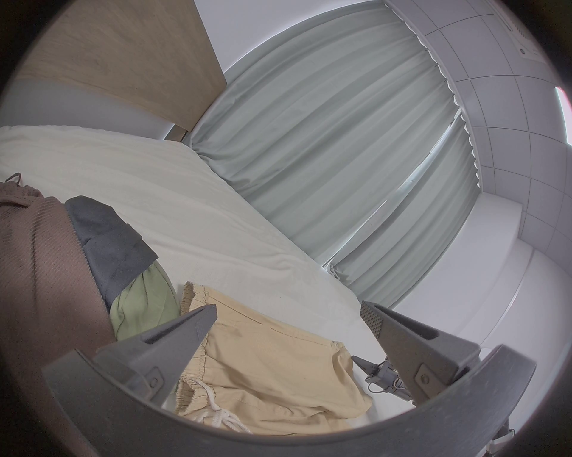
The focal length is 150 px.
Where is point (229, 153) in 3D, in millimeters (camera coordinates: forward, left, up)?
(883, 359, 476)

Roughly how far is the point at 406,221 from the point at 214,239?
156.6 centimetres

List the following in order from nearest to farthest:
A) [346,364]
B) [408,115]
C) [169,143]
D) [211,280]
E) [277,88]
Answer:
[211,280] < [346,364] < [169,143] < [277,88] < [408,115]

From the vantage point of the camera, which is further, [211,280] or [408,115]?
[408,115]

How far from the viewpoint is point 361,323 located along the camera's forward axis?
2.703 feet

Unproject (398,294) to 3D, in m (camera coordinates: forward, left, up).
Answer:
(1.582, -1.418, -0.840)

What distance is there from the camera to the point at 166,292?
6.15 inches

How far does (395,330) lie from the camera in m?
0.06

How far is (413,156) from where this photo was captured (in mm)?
1036

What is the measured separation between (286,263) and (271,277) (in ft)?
0.71

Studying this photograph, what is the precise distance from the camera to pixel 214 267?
1.003 ft

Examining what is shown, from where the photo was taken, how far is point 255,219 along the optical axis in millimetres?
845

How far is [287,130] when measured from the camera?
0.89m

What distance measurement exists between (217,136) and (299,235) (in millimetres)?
906

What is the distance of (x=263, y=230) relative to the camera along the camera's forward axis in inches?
31.48

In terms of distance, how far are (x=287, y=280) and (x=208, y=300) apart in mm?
373

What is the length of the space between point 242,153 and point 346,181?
0.74 metres

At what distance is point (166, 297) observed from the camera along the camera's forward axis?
0.494 feet

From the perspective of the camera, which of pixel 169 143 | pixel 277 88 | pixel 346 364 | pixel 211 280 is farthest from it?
pixel 277 88

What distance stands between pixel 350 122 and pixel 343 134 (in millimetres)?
122

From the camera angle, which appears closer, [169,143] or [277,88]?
[169,143]

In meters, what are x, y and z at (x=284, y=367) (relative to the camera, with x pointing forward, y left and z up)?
(0.213, 0.003, -0.244)
